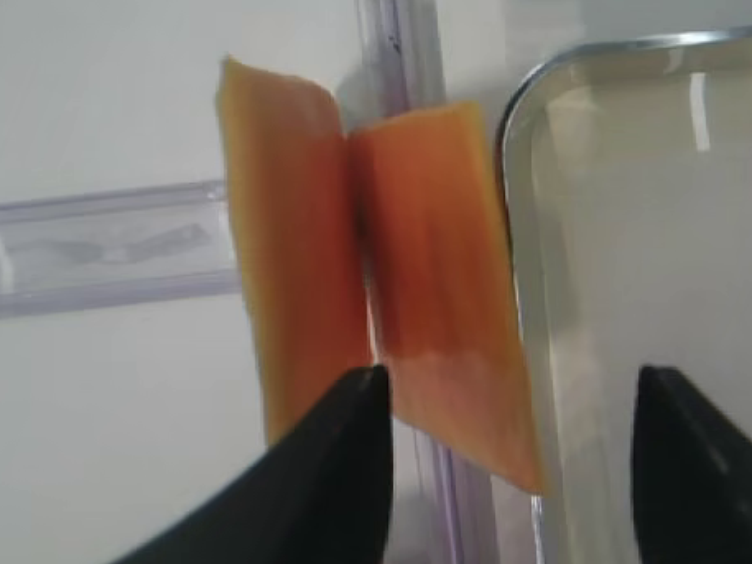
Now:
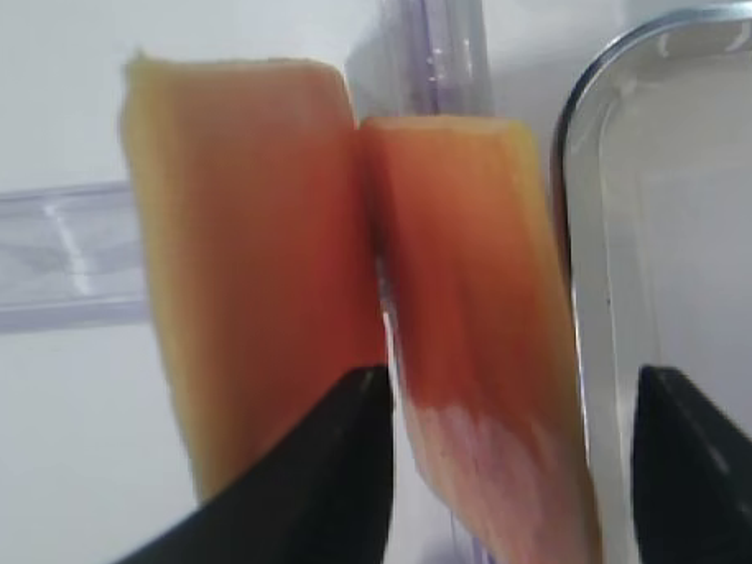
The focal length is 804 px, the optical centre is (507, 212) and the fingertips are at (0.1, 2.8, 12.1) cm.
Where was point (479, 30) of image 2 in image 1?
[438, 65]
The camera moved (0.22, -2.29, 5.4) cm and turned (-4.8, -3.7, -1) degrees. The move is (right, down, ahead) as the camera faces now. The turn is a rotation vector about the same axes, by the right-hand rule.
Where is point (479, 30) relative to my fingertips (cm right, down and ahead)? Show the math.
Same point in image 1: (438, 65)
Lens distortion: small
With the camera's turn undone = (438, 65) rotated by (4.8, 3.7, 1) degrees = (493, -6)
Parallax in y = -6 - 30 = -36 px
Pixels from centre = -6 - 212 = -218 px
Depth = (focal length × move down - pixels from centre × move ahead) / parallax = (804 × (-2.29) - (-218) × 5.4) / (-36) = (-1841.16 - (-1177.2)) / (-36) = -663.96 / (-36) = 18.4 cm
Right of the camera = (x - centre x) × depth / focal length = (479 - 507) × 18.4 / 804 = -0.6 cm
Down from the camera = (y - centre y) × depth / focal length = (30 - 212) × 18.4 / 804 = -4.2 cm
Offset = (right, down, depth) - fingertips = (-0.6, -4.2, 18.4) - (0.1, 2.8, 12.1) = (-0.7, -7.0, 6.3) cm
Between the fingers? no
